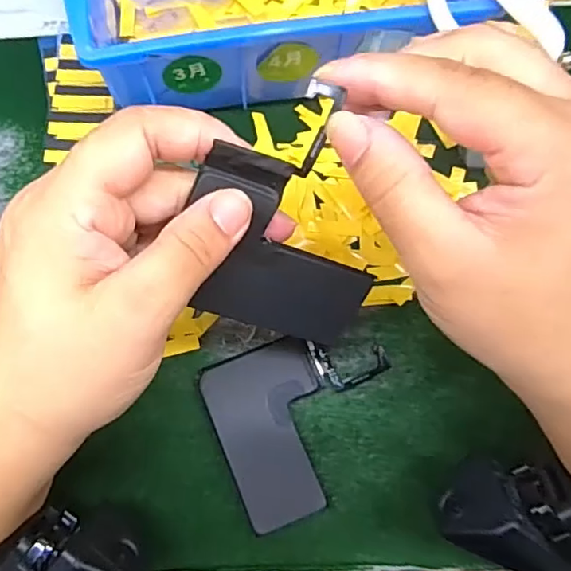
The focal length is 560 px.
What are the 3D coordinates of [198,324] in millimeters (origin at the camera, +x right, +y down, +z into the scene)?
(-44, 20, 271)

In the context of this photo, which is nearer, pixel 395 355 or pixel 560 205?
pixel 560 205

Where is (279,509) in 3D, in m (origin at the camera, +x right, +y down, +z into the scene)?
(-0.003, 0.098, 0.241)

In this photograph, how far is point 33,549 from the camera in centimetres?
19.0

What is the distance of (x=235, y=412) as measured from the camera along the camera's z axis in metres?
0.252

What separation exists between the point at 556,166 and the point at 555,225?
15mm

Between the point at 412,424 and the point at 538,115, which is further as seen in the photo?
the point at 412,424

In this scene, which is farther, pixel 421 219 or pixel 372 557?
pixel 372 557

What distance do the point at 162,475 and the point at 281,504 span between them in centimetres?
5.6

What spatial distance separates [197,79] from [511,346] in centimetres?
19.7

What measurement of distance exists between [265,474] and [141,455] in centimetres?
5.9

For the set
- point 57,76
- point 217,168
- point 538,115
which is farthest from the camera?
point 57,76

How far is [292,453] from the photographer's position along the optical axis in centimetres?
24.8

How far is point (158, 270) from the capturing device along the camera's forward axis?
0.523 feet

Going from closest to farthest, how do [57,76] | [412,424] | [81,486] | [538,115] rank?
[538,115] < [81,486] < [412,424] < [57,76]

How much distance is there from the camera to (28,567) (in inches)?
7.49

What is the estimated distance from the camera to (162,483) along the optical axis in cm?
25.1

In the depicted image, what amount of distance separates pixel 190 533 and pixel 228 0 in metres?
0.271

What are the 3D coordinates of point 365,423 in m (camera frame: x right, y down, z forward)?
(0.037, 0.065, 0.265)

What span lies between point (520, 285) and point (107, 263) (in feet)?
0.378

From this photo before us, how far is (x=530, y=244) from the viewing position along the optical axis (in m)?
0.152

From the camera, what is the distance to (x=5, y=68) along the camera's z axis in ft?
1.015

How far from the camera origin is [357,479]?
25.7 centimetres
